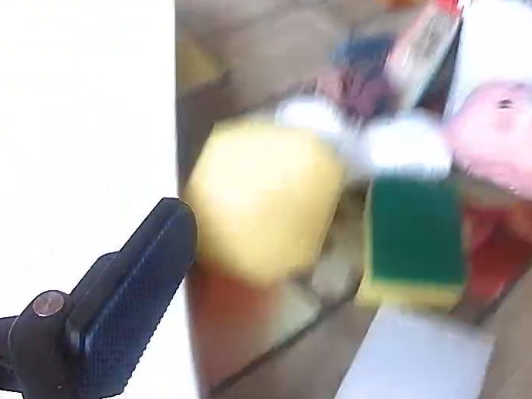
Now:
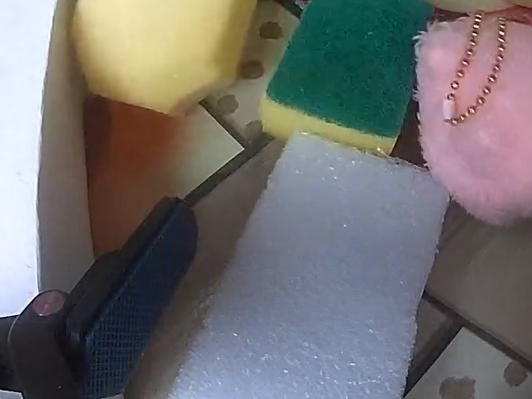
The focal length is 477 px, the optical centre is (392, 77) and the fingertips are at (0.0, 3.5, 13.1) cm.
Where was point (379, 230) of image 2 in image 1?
[443, 368]
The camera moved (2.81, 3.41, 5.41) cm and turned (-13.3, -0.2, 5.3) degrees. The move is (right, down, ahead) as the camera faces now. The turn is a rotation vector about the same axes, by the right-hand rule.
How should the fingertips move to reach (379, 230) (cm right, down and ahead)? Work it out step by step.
Match in image 1: (443, 368)
Lens distortion: too large to triangulate
Estimated depth ≈ 11.9 cm
Right of the camera ≈ -0.3 cm
Down from the camera ≈ 4.0 cm
Offset = (right, down, depth) - fingertips = (-0.3, 4.0, 11.9) - (0.0, 3.5, 13.1) = (-0.3, 0.5, -1.2) cm
Between the fingers? yes
